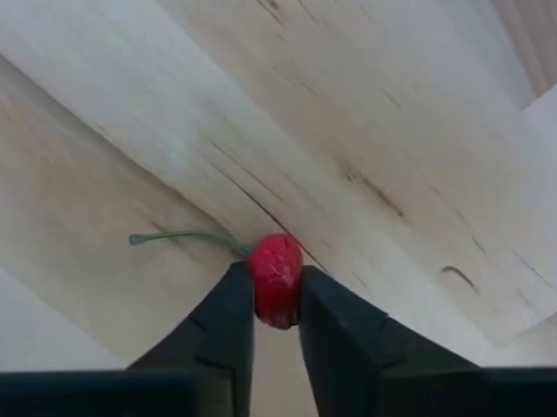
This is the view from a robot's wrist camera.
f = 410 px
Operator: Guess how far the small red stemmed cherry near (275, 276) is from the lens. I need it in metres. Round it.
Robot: 0.10 m.
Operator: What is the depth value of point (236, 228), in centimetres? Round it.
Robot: 11 cm.
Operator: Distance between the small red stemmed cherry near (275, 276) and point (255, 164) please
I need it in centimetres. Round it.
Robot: 3 cm.
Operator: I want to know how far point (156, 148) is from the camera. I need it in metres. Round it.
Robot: 0.11 m.
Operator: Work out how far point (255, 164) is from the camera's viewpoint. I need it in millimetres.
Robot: 108 mm.
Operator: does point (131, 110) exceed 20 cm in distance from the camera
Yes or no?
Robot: No.
